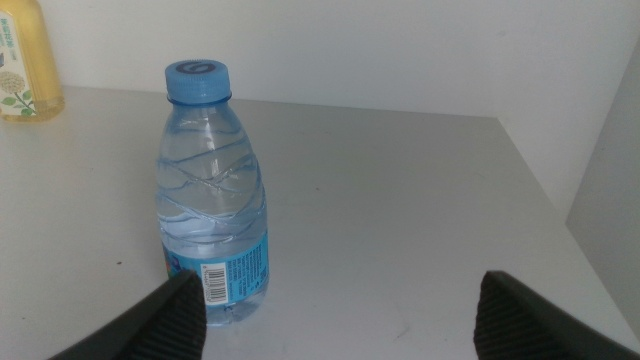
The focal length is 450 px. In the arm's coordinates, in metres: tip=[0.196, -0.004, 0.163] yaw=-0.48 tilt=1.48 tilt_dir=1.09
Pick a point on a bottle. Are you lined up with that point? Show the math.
Bottle: pixel (210, 195)
Spot straight below the gripper: below the picture
Error right in the picture ≈ -0.064 m
Error up in the picture ≈ 0.120 m
Picture right, in the arm's axes = (cos(yaw), sin(yaw)) = (cos(-0.48), sin(-0.48)) = (0.887, -0.462)
Picture up, in the arm's axes = (-sin(yaw), cos(yaw)) = (0.462, 0.887)
Move = error right × picture right + error up × picture up = -0.064 × (0.887, -0.462) + 0.120 × (0.462, 0.887) = (-0.001, 0.136) m
New position = tip + move = (0.196, -0.004) + (-0.001, 0.136) = (0.195, 0.132) m
Distance to move = √((-0.001)² + 0.136²) = 0.136 m
Lined up (within 0.02 m)? 0.136 ≥ 0.02, so no
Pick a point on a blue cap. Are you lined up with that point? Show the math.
Blue cap: pixel (198, 86)
Spot straight below the gripper: below the picture
Error right in the picture ≈ -0.064 m
Error up in the picture ≈ 0.118 m
Picture right, in the arm's axes = (cos(yaw), sin(yaw)) = (cos(-0.48), sin(-0.48)) = (0.887, -0.462)
Picture up, in the arm's axes = (-sin(yaw), cos(yaw)) = (0.462, 0.887)
Move = error right × picture right + error up × picture up = -0.064 × (0.887, -0.462) + 0.118 × (0.462, 0.887) = (-0.002, 0.134) m
New position = tip + move = (0.196, -0.004) + (-0.002, 0.134) = (0.194, 0.130) m
Distance to move = √((-0.002)² + 0.134²) = 0.134 m
Lined up (within 0.02 m)? 0.134 ≥ 0.02, so no
